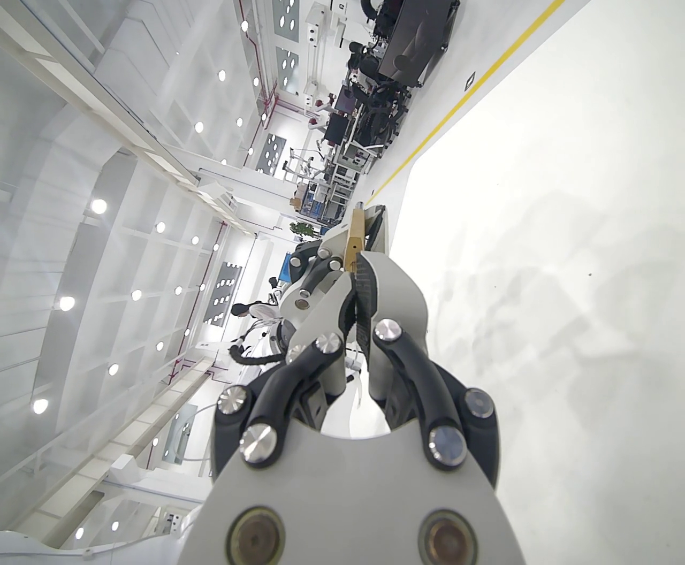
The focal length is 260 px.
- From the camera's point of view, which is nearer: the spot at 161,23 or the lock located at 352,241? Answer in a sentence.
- Of the spot at 161,23 and the lock located at 352,241, the one in front from the camera's view is the lock located at 352,241.
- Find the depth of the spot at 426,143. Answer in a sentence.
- From the viewpoint of this photo, the spot at 426,143 is 2.5 m away.
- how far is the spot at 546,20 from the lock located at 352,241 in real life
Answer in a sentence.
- Measured in 3D, the distance from the lock located at 352,241 to the spot at 546,20 is 2.0 m.
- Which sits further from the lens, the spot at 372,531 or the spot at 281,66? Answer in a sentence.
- Comparing the spot at 372,531 and the spot at 281,66, the more distant object is the spot at 281,66.
